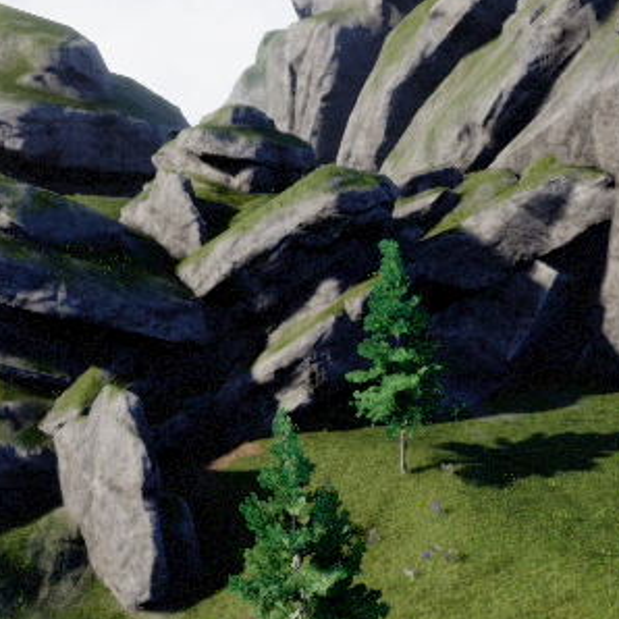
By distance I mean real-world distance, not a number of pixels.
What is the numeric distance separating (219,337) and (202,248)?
16.2ft

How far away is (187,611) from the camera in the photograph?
1096 inches

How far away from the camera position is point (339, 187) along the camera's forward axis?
33229 mm

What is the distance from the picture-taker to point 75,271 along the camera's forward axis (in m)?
34.0

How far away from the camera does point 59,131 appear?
54.6 meters

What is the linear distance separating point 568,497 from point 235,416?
59.7ft

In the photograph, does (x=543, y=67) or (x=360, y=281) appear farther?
(x=543, y=67)

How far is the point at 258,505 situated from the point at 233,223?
79.2 feet

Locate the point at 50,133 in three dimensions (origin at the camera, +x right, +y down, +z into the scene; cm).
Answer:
(-1959, -1354, 5426)

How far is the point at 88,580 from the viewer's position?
3047 cm

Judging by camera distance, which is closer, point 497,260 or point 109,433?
point 109,433

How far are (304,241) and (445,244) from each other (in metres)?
8.98

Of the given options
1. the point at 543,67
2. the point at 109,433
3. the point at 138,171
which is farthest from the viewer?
the point at 138,171

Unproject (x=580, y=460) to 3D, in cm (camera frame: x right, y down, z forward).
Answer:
(1276, 704, 2974)

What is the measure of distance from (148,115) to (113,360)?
35.4 m

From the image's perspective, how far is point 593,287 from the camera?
38.8m

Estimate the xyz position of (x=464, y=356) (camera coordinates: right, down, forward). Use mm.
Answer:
(9688, 2875, 40138)

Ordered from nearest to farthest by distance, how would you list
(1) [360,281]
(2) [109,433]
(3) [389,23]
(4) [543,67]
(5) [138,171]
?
(2) [109,433], (1) [360,281], (4) [543,67], (5) [138,171], (3) [389,23]

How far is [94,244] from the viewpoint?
119 feet

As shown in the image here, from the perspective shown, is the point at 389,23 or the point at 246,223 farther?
the point at 389,23

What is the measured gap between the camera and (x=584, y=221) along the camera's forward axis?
36.6 metres

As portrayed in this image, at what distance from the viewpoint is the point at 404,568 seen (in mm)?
25797

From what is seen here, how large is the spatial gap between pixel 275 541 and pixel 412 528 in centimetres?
1260
